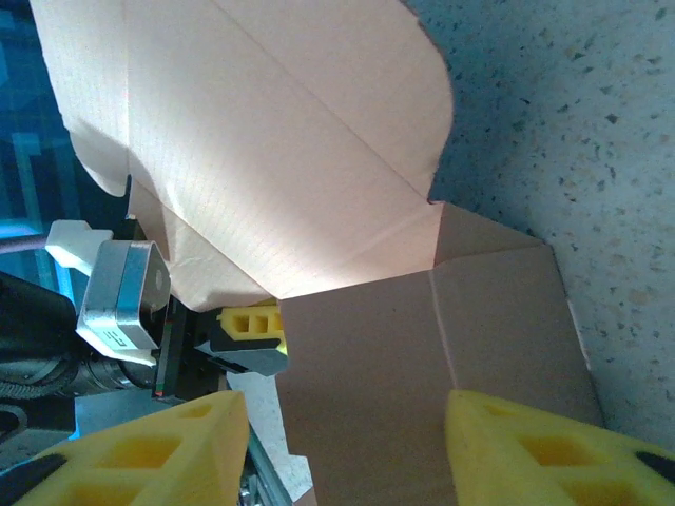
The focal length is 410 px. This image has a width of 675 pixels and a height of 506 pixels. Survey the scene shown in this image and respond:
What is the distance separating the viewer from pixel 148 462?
7.3cm

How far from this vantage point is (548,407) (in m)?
0.106

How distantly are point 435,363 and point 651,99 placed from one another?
7.9 centimetres

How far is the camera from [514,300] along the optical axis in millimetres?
109

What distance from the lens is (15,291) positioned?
21.7 cm

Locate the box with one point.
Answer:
[316, 158]

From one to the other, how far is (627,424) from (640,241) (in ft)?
0.160

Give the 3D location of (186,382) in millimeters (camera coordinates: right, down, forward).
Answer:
(-83, 68, 223)

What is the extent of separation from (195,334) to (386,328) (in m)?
0.163

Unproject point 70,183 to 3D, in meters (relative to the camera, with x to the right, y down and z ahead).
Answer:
(-0.453, -0.124, 0.689)

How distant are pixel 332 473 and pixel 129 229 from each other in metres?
0.154

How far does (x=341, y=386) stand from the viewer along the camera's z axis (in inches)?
3.92

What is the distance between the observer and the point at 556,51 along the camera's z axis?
0.372ft

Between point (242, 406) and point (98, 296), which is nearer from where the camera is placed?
point (242, 406)

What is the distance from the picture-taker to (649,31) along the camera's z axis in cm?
9.4

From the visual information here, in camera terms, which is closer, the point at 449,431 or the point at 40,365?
the point at 449,431

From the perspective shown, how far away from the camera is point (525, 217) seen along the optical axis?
0.421ft

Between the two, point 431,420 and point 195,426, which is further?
point 431,420
